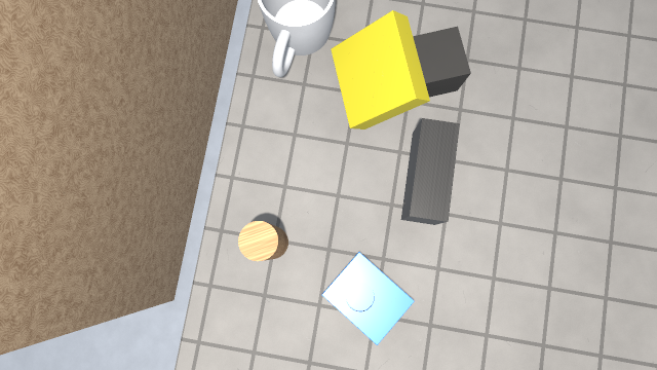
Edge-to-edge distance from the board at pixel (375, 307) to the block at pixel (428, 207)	5.2cm
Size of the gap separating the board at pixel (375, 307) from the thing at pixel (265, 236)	5.5cm
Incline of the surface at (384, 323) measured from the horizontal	0°
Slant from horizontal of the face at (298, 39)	87°
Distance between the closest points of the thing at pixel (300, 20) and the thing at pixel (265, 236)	14.3cm
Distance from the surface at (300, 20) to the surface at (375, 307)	30.6cm
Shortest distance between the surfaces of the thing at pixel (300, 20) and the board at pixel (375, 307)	18.8cm
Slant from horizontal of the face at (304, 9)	0°
